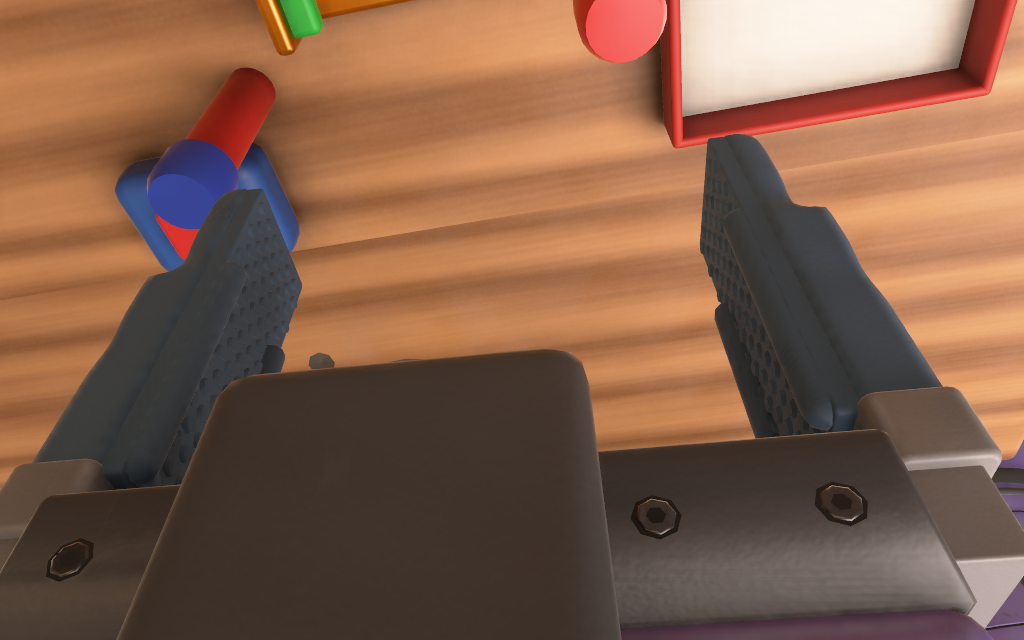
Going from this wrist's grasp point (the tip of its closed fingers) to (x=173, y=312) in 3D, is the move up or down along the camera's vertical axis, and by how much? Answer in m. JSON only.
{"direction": "down", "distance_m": 0.022}

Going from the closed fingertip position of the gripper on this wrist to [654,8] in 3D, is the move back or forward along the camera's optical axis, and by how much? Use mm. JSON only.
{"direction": "forward", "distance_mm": 54}

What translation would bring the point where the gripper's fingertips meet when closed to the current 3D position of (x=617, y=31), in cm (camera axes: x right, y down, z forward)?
(3.8, -6.6, 5.8)

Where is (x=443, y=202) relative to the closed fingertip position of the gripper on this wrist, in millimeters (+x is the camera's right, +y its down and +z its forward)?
(-31, -39, 212)

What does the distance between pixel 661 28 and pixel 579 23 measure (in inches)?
1.00

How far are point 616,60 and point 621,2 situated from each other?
0.018 m

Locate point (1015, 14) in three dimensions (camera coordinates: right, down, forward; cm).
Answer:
(22.4, -13.6, 30.8)

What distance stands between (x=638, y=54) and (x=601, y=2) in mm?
21

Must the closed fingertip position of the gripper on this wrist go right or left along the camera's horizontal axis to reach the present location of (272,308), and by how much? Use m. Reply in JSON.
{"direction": "left", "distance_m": 0.047}

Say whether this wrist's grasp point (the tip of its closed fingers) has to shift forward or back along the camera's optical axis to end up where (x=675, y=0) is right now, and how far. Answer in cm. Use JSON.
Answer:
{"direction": "forward", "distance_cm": 12.0}

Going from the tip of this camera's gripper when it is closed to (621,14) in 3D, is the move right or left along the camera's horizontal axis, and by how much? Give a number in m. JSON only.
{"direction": "right", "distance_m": 0.039}

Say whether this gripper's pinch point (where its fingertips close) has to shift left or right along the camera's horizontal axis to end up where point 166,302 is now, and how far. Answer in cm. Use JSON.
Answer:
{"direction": "left", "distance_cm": 5.5}

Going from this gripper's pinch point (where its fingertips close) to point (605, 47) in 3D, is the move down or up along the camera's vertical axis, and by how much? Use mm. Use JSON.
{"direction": "up", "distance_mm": 63}

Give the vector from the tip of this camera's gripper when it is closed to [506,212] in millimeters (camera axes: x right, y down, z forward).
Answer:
(2, -35, 217)

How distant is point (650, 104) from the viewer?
0.333m

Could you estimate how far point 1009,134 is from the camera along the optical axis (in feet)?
1.141

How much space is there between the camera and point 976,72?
307 mm

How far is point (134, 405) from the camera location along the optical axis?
10.4cm

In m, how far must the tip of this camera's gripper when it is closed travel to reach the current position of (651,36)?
0.101

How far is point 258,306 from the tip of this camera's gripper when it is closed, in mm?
53
